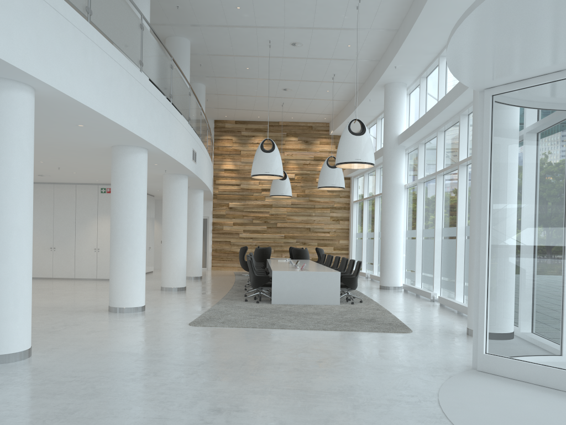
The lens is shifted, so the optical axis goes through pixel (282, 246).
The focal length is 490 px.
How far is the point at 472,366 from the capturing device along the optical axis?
18.2 feet

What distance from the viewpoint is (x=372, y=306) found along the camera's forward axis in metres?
10.7

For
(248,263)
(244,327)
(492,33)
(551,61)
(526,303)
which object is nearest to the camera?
(492,33)

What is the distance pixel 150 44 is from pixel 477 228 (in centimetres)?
661

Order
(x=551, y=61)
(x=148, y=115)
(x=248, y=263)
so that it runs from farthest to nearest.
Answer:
1. (x=248, y=263)
2. (x=148, y=115)
3. (x=551, y=61)

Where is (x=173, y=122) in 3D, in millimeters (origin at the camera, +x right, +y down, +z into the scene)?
(-2307, -2616, 10359)

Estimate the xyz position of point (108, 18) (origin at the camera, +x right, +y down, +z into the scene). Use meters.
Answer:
(-2.51, -3.27, 7.03)

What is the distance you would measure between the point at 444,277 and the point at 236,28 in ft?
26.5

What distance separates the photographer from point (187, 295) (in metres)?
12.2

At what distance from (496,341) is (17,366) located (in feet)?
17.0

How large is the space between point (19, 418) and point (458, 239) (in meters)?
9.18

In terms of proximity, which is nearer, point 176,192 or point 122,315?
point 122,315

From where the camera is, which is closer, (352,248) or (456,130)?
(456,130)

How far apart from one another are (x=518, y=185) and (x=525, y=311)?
4.32 feet

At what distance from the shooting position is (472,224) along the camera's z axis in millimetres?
7551

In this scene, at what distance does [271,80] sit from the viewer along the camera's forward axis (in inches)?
641

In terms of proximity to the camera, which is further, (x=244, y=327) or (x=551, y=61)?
(x=244, y=327)

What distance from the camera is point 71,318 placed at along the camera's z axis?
838 centimetres

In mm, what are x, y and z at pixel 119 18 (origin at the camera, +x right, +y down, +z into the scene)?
(-2476, -3439, 7404)

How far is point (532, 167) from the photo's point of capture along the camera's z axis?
16.5 feet

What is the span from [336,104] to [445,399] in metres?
16.1

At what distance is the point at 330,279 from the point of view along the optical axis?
1074cm

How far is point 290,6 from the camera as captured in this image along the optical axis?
11.1 meters
